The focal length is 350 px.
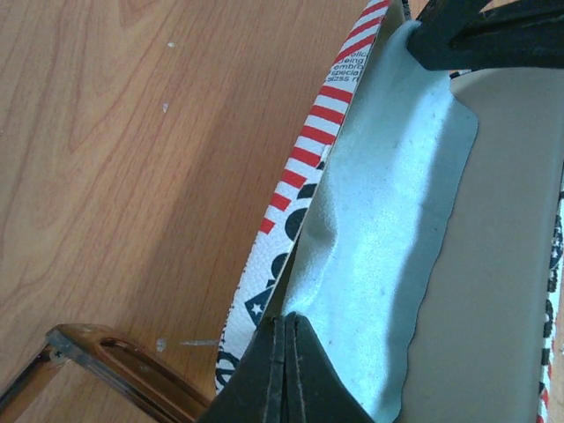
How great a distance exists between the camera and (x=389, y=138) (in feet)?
0.452

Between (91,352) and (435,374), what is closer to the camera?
(91,352)

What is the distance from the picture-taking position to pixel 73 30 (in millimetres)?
166

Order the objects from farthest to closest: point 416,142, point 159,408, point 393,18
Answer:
1. point 416,142
2. point 393,18
3. point 159,408

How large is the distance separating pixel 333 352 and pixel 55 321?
0.104 meters

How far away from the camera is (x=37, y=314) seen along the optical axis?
5.06 inches

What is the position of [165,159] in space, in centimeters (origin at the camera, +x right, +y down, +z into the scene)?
(-5.0, -2.3, 15.1)

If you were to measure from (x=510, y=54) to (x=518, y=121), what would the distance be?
0.113 ft

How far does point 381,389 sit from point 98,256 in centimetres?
12.1

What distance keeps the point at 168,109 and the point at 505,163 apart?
14.2 cm

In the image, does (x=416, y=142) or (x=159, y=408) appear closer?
(x=159, y=408)

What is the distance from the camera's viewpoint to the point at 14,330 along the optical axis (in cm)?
12.6

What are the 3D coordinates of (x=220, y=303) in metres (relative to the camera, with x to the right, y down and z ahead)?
(-0.023, 0.036, 0.135)

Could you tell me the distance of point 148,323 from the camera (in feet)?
0.429

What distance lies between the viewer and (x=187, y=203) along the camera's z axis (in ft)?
0.478

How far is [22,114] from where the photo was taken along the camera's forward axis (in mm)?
151

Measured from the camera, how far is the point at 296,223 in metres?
0.093

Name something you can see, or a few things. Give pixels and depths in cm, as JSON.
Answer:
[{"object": "cloth", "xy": [388, 221], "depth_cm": 13.9}]
